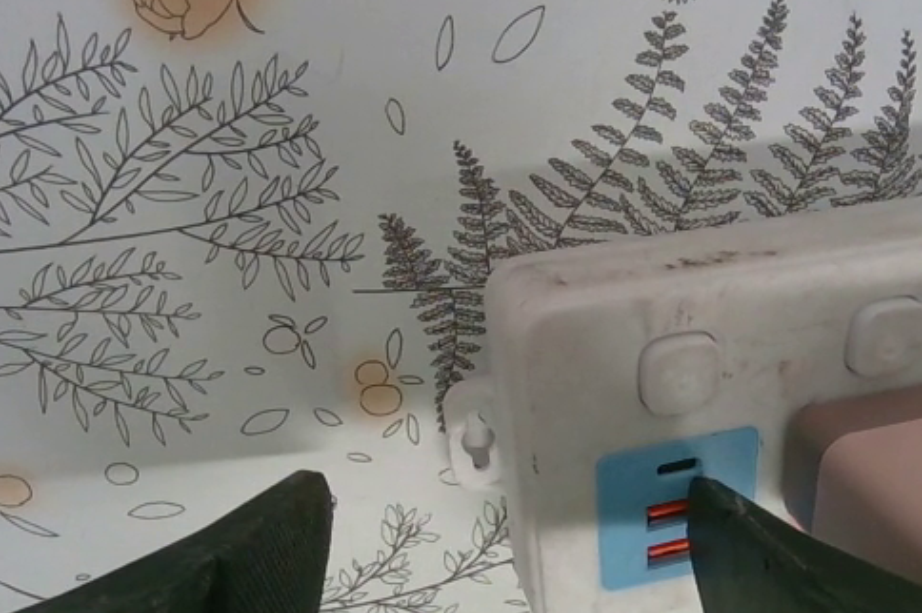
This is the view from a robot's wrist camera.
Operator: How far am I from the white power strip, measured at the fingertips?
A) 4.4 inches
B) 2.2 inches
C) 3.1 inches
D) 1.6 inches
Robot: D
